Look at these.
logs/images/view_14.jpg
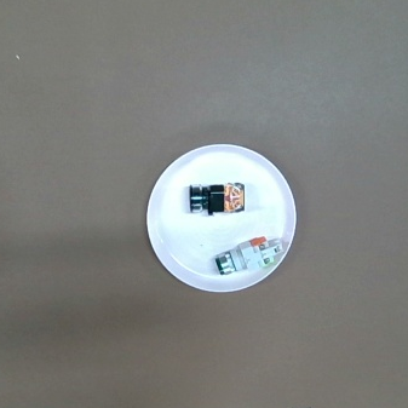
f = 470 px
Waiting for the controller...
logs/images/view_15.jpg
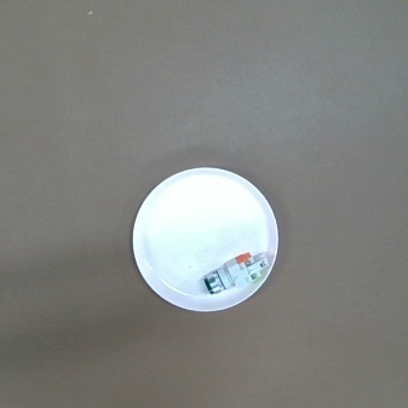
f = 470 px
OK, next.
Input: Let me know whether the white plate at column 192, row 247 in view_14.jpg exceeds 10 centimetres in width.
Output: yes
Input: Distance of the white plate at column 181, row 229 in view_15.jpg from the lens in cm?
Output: 60.4
